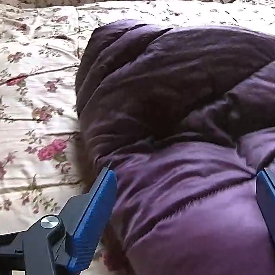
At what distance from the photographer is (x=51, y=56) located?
1.024 feet

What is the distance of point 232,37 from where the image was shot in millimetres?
150

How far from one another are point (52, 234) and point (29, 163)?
157mm

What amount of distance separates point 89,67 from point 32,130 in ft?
0.31

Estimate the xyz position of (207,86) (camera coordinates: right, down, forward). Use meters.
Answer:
(0.043, -0.032, 0.151)

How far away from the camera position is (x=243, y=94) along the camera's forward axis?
141 mm

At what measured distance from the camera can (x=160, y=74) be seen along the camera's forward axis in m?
0.16

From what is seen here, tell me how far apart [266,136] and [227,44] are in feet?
0.21

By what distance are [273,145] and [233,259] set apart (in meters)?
0.07

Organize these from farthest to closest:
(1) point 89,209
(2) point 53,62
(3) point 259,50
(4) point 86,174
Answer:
(2) point 53,62
(4) point 86,174
(3) point 259,50
(1) point 89,209

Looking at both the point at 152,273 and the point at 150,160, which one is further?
the point at 150,160

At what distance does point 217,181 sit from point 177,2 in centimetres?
62.2

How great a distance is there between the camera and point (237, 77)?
0.15 meters

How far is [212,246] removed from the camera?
0.300ft

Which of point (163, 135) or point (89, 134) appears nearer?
point (163, 135)

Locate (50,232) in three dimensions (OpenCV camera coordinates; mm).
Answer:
(-29, 31, 75)

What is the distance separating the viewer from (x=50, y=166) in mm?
217

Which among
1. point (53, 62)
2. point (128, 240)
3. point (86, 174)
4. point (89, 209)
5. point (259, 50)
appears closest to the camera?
point (89, 209)

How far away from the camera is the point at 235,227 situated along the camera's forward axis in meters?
0.09

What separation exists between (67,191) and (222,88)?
5.67 inches

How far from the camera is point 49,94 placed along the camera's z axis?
273 mm

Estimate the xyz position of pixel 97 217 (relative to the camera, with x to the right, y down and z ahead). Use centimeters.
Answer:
(-1.6, 3.1, 9.5)

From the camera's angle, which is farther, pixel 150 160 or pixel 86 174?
pixel 86 174
